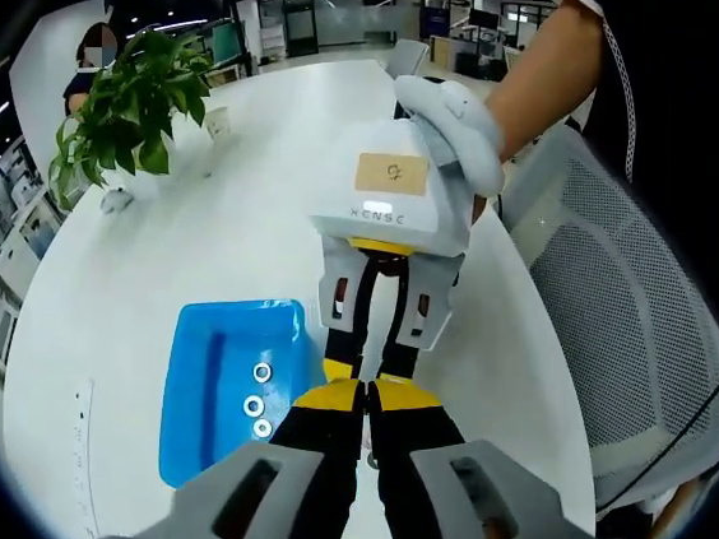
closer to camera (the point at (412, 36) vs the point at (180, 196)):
the point at (180, 196)
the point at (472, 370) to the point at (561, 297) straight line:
17.2 centimetres
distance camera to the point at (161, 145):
32.0 centimetres
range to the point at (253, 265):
30.6 centimetres
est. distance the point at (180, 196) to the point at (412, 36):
685.6 centimetres
